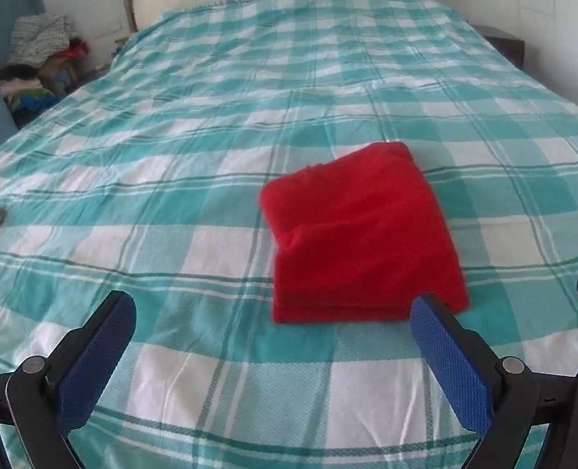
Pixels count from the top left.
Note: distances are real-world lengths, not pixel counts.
Can you estimate how far the point at (206, 27) is from the point at (443, 368)? Roughly is fine.
Answer: 1576mm.
If you stretched a string from the point at (137, 217) straight to the point at (316, 398), how long would it be? Roughly is fine.
Answer: 334mm.
Camera-to-point at (206, 27) range? Roughly is fine.
Answer: 1253mm.
Given the point at (152, 33) and the point at (421, 19), return the one closer to the camera.
Answer: The point at (421, 19).
I need to know if the point at (443, 368) is closer than 60mm to the camera.
Answer: Nope.
Who's closer to the camera, the point at (316, 398) or the point at (299, 108)?
Answer: The point at (316, 398).
In three-dimensional space, how far apart are the point at (152, 33) and the point at (299, 108)? Roughly is fine.
Answer: 1245mm.
